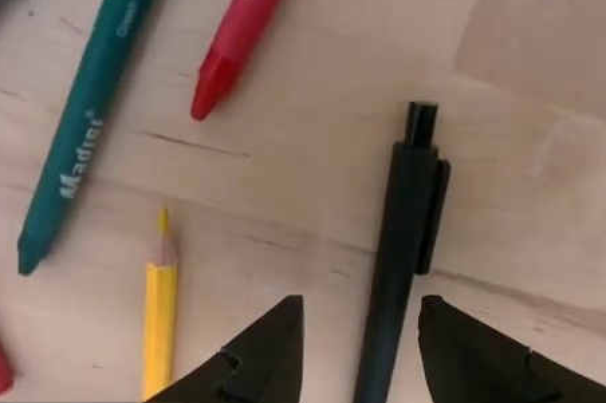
Scanning the image column by column from left to right, which do you reach first, the black pen at (x=396, y=236) or the green crayon at (x=81, y=135)? Answer in JSON.
Answer:
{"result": "the green crayon"}
For someone facing the camera, would it be right to tell them the yellow pencil at (x=158, y=309) is on their right compared to the black pen at (x=396, y=236)? Answer in JSON.
Answer:
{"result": "yes"}
Hand placement for shoving the green crayon at (x=81, y=135) away from the gripper: right or left side of it, from the camera's view? Answer in JSON.
Answer:
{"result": "right"}
Would someone who claims the yellow pencil at (x=158, y=309) lies right of the image centre be mistaken? Answer in JSON.
Answer:
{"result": "yes"}
